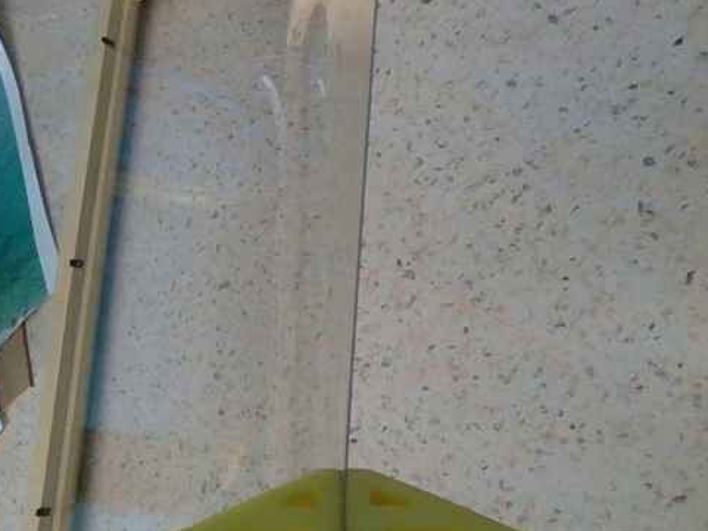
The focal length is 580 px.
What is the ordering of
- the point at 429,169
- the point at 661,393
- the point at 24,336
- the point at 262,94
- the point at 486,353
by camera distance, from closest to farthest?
1. the point at 661,393
2. the point at 486,353
3. the point at 429,169
4. the point at 262,94
5. the point at 24,336

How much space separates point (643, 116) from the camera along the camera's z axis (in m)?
0.191

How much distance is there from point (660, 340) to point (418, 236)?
0.092 m

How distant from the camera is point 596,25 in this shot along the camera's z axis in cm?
20.5

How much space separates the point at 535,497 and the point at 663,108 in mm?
132

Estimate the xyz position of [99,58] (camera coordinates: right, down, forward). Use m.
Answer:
(-0.151, -0.123, 0.340)

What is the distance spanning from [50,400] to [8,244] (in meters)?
0.162

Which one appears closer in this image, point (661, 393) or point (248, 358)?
point (661, 393)

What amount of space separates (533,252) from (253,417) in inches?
5.53

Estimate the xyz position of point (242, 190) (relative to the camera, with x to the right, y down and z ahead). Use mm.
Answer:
(-56, -37, 288)

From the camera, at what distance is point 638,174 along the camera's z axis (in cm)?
18.8

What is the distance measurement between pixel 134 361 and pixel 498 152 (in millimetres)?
218

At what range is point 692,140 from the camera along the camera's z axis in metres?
0.181

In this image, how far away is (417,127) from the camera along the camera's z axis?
0.780 feet

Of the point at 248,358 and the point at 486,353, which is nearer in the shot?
the point at 486,353

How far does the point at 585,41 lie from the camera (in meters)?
0.206

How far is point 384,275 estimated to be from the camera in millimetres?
233

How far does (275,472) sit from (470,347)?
10.3cm

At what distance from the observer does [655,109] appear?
0.620ft

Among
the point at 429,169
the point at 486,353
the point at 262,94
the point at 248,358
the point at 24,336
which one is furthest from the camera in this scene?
the point at 24,336

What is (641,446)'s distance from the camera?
0.172m

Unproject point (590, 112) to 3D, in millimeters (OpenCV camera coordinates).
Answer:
(81, -52, 200)

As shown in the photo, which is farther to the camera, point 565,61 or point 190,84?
point 190,84
